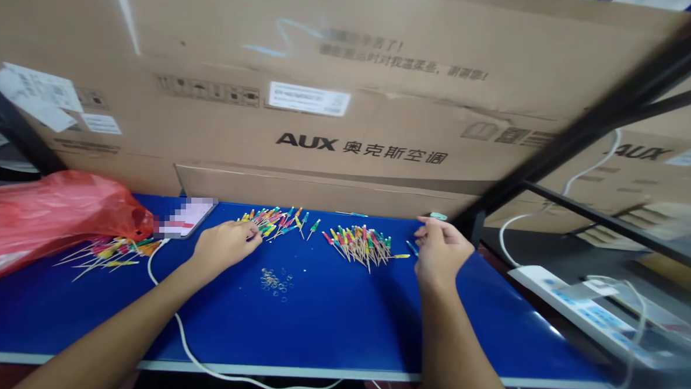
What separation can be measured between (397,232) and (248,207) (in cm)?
42.9

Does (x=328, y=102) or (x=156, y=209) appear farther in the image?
(x=156, y=209)

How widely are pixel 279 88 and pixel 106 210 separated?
1.678 ft

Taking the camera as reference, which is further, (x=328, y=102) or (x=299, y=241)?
(x=299, y=241)

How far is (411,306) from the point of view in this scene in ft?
1.277

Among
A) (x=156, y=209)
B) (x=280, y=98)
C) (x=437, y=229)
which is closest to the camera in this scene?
(x=280, y=98)

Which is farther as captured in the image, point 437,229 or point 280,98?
point 437,229

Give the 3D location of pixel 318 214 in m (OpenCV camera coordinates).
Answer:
(-0.080, 0.077, 0.553)

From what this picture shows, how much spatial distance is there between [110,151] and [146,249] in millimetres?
305

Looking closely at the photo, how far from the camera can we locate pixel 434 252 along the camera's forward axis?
34.5cm

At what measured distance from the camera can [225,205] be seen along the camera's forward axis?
18.05 inches

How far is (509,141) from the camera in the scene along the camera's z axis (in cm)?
49.2

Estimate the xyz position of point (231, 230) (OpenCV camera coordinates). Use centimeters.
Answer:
(-19.5, 8.3, 29.0)

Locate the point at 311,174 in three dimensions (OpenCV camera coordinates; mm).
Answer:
(-89, -70, 484)

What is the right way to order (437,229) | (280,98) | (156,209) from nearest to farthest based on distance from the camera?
(280,98) → (437,229) → (156,209)

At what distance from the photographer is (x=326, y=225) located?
1.687ft

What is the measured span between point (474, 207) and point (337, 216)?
0.399m

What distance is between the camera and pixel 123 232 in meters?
0.277

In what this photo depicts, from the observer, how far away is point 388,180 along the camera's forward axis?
1.748ft

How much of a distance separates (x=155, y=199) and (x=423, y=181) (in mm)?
742

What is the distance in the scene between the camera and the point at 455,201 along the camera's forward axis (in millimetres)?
623

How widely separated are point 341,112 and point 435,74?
6.76 inches

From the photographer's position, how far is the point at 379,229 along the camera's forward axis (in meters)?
0.570
